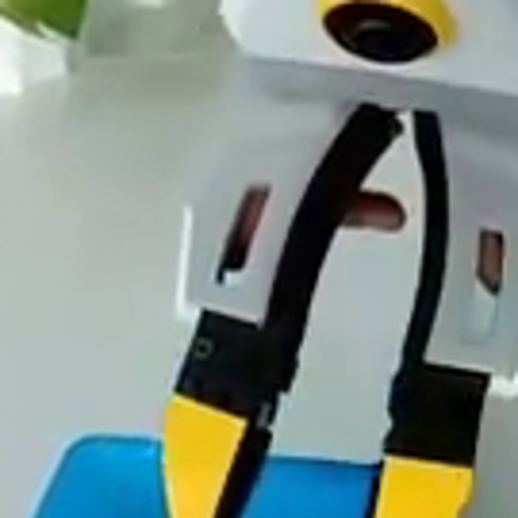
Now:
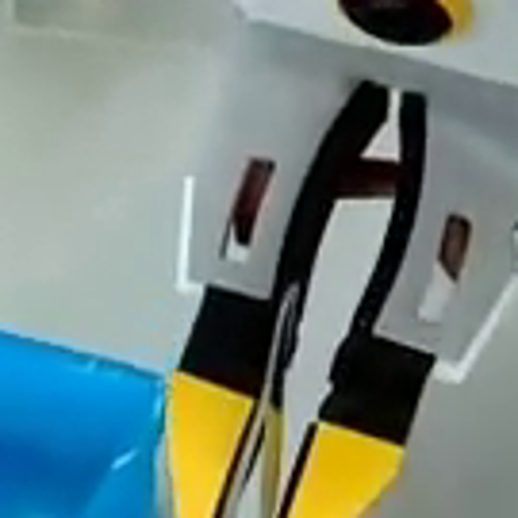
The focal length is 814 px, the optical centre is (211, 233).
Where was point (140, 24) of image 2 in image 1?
[222, 37]
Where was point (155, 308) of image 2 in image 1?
[349, 366]
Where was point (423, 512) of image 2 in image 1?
out of view
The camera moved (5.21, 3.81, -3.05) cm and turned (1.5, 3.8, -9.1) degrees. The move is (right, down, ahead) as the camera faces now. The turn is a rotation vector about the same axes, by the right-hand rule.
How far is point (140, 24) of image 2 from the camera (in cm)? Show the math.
Match in image 1: (222, 37)
Lens distortion: too large to triangulate
Depth ≈ 70.2 cm
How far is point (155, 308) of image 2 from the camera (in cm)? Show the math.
Match in image 1: (349, 366)
Lens distortion: small
Corrected for the turn = (349, 366) rotated by (-1.5, -3.8, 9.1) degrees = (270, 403)
Parallax in x = 270 - 155 = 115 px
Pixels from centre = 270 - 211 = 59 px
Depth = (focal length * move right - pixels from centre * move ahead) / parallax = (814 * 5.21 - 59 * (-3.05)) / 115 = (4240.94 - (-179.95)) / 115 = 4420.89 / 115 = 38.4 cm
